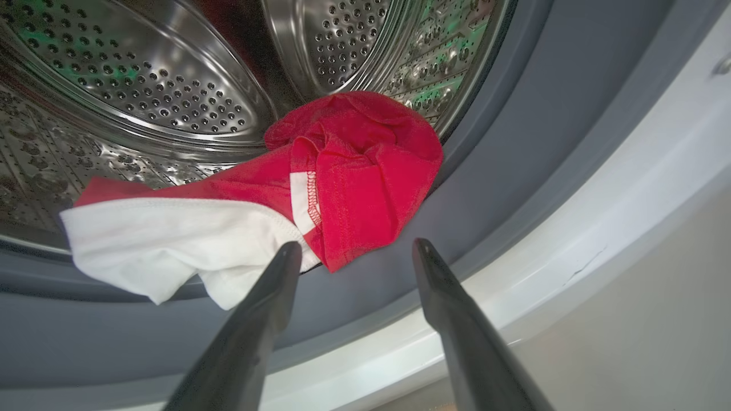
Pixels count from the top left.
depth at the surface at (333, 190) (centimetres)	17.0
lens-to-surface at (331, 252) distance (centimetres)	17.5
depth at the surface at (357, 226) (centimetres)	17.4
